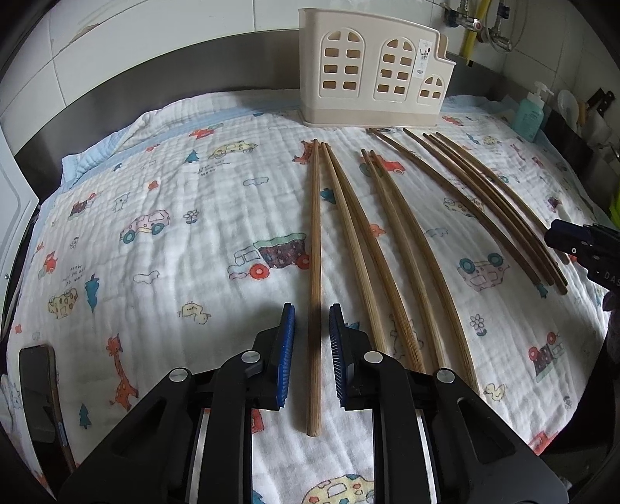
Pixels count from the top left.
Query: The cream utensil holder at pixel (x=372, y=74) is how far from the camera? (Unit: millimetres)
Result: Somewhere near 198 mm.
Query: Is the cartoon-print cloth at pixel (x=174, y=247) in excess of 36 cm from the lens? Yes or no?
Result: no
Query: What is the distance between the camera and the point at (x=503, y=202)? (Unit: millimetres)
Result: The depth is 179 mm.
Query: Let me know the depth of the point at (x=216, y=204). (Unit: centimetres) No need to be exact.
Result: Roughly 17 cm.
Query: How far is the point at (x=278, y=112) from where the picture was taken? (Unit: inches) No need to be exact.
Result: I'd say 11 in.
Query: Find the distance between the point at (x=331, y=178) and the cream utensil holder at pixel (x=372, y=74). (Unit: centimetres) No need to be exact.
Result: Best guess: 14 cm.
